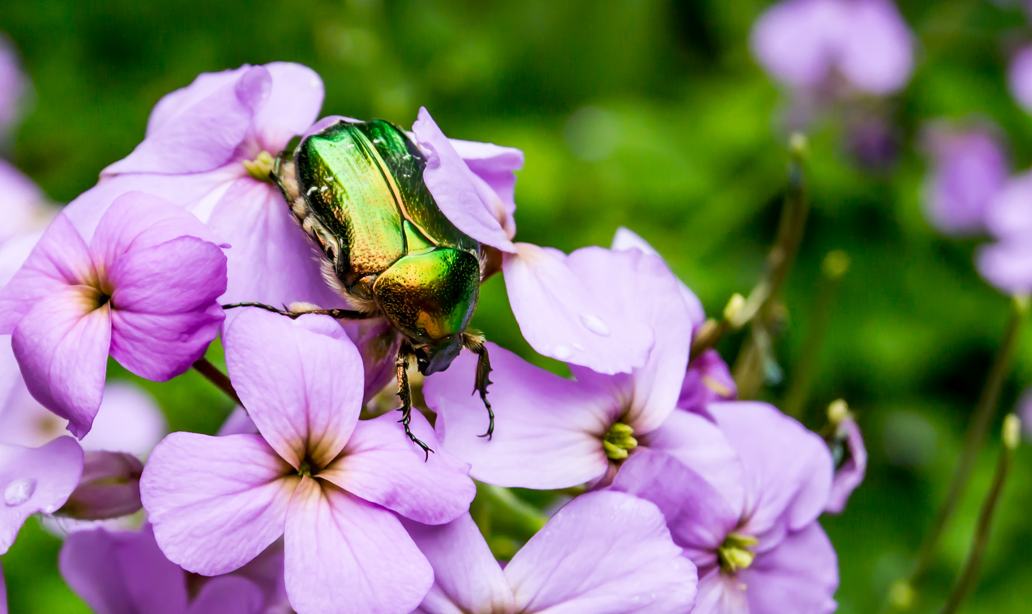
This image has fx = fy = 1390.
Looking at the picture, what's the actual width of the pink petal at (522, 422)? Around 7 millimeters across.
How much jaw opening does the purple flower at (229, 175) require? Approximately 17 millimeters.
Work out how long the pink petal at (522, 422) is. I'd guess 12 millimeters.
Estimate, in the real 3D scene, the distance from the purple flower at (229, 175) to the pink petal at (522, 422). My estimate is 25 millimeters.
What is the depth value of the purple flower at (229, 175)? Looks like 90 millimeters.
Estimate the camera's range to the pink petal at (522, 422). I'd say 85 millimeters.
